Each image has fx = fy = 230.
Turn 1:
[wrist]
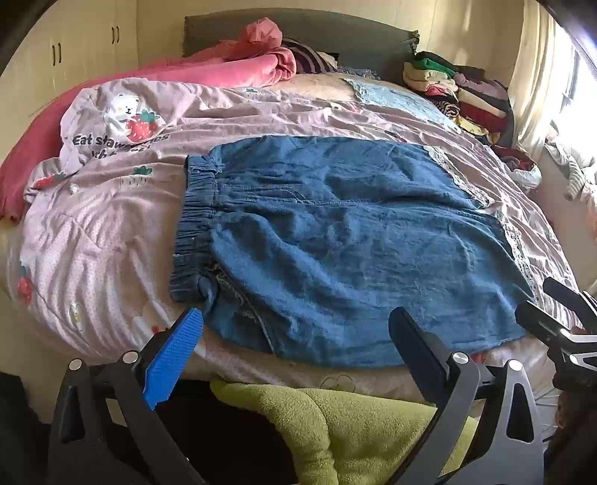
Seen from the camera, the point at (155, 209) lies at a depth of 231 mm.
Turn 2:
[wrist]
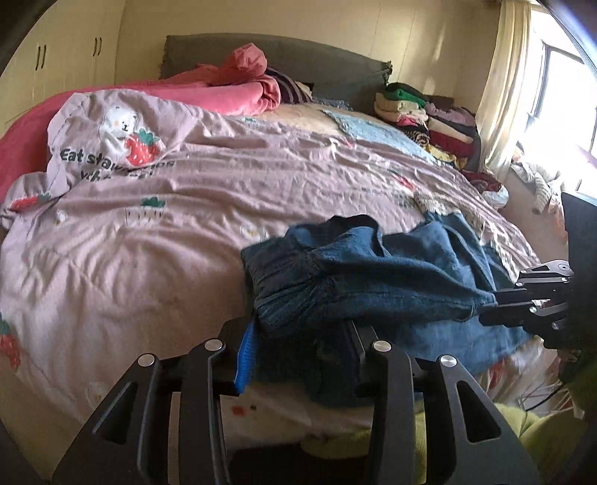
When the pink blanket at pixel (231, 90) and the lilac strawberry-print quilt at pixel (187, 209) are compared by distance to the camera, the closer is the lilac strawberry-print quilt.
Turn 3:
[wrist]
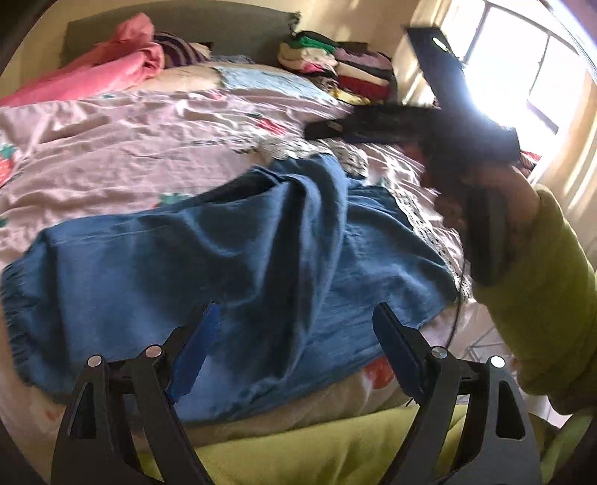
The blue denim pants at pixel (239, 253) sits 166 mm from the camera.
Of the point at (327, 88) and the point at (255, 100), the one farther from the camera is the point at (327, 88).
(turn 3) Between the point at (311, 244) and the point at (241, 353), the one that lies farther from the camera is the point at (311, 244).
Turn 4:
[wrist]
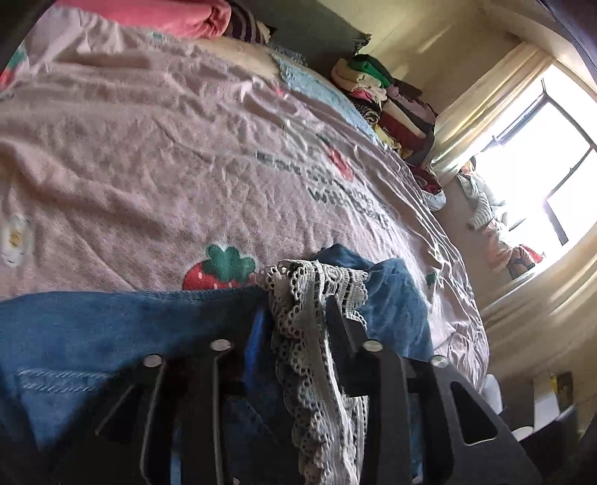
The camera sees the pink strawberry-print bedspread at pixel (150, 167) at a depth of 137 mm.
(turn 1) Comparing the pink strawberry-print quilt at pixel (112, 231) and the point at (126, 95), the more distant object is the point at (126, 95).
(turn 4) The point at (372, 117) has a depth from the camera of 1421 mm.
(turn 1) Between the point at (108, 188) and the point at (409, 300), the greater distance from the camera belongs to the point at (108, 188).
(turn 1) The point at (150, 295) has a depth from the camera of 179 mm.
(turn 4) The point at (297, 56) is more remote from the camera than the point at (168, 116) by 1159 mm.
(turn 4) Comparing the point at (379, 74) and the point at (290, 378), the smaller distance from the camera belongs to the point at (290, 378).
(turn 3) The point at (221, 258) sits 161 mm from the camera.
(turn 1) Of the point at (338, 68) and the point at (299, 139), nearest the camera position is the point at (299, 139).
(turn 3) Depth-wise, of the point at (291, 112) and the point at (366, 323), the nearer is the point at (366, 323).
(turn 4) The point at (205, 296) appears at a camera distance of 109 mm.
